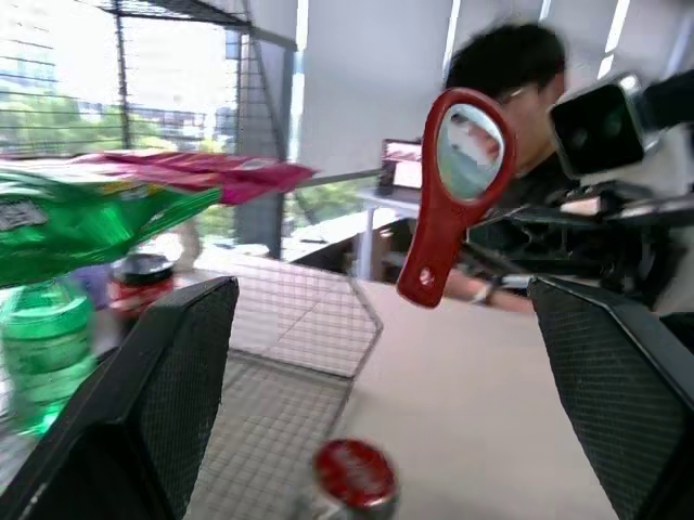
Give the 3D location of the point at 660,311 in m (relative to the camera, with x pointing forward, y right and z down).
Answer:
(0.192, 0.143, 0.022)

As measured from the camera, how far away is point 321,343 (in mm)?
501

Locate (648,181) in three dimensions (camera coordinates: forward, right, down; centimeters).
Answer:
(19.3, 13.9, -3.8)

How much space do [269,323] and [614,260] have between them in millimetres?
424

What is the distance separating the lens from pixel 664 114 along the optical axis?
18.5 cm

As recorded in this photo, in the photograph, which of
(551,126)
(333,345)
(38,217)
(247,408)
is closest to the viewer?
(38,217)

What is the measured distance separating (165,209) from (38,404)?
0.232 meters

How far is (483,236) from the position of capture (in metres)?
0.167

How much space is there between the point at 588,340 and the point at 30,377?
37.4cm

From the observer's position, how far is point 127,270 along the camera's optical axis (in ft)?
1.317

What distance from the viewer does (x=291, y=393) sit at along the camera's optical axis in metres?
0.420

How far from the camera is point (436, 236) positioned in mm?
167

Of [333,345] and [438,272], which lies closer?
[438,272]

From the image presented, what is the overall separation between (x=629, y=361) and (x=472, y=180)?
11.9 centimetres

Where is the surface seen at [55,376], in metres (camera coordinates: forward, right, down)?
(0.320, -0.218, 0.085)

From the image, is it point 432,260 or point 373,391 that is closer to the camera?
point 432,260

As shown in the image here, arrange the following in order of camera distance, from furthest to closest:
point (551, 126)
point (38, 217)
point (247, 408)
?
point (247, 408) → point (551, 126) → point (38, 217)

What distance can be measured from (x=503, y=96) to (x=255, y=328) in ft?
2.023

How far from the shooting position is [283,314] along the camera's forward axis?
0.562 metres

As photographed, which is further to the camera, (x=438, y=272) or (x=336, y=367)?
(x=336, y=367)

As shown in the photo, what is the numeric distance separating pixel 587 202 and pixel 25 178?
0.827 feet

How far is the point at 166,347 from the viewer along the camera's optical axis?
0.064 meters

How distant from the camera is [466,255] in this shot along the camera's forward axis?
0.174 m
